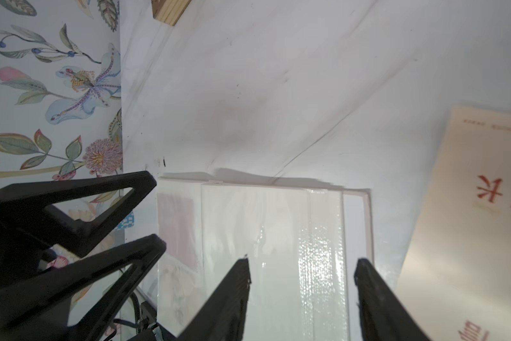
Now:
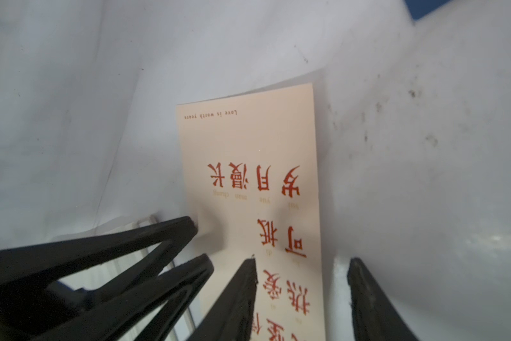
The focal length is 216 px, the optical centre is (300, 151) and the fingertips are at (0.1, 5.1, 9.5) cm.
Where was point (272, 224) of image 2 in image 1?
out of view
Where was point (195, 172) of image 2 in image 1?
[452, 175]
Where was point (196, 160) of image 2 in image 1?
[460, 165]
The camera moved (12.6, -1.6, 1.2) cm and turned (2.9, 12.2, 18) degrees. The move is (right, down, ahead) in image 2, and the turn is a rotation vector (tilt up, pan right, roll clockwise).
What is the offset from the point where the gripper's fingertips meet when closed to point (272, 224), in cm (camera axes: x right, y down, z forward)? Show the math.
In image 1: out of view, so can't triangulate
Depth ≈ 11.2 cm
Right of the camera ≈ -1.5 cm
Down from the camera ≈ 3.5 cm
Offset = (right, down, depth) − fingertips = (-1.5, 3.5, 11.2) − (0.1, 5.1, 9.5) = (-1.6, -1.6, 1.7) cm
If I closed now, would that point be between the fingertips? no
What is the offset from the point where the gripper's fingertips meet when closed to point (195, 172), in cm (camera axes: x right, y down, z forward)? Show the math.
In image 1: (452, 175)
Lens distortion: small
Without the rotation = (452, 175) rotated by (-2.9, -12.2, -18) degrees = (394, 146)
Parallax in x = 394 − 195 = 199 px
Pixels from centre = 394 − 300 = 94 px
Depth = (focal length × move right − pixels from centre × move ahead) / parallax = (216 × 12.6 − 94 × 1.2) / 199 = (2721.6 − 112.8) / 199 = 2608.8 / 199 = 13.1 cm
Right of the camera = (x − centre x) × depth / focal length = (195 − 300) × 13.1 / 216 = -6.4 cm
Down from the camera = (y − centre y) × depth / focal length = (172 − 151) × 13.1 / 216 = 1.3 cm
Offset = (right, down, depth) − fingertips = (-6.4, 1.3, 13.1) − (0.1, 5.1, 9.5) = (-6.5, -3.8, 3.6) cm
If I closed now, would that point be between the fingertips? no
